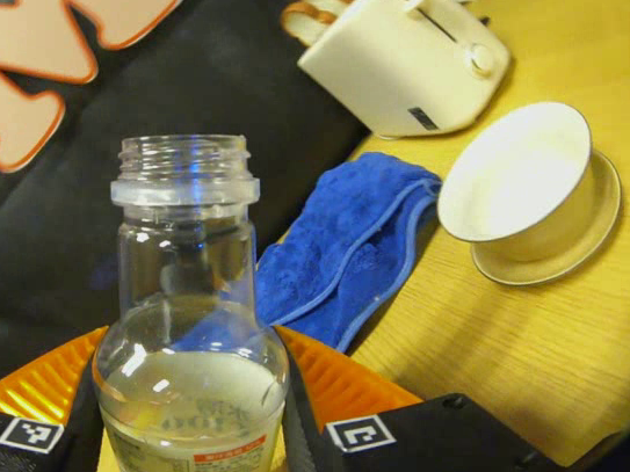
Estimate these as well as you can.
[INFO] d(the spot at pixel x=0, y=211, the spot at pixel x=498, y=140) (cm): 51.4
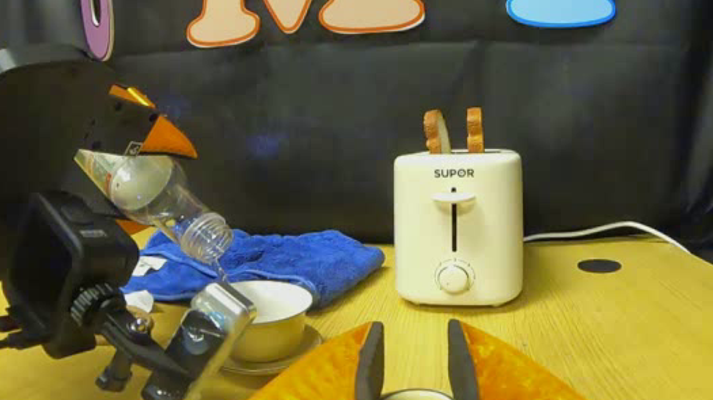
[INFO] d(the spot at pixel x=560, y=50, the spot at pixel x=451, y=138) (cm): 22.1
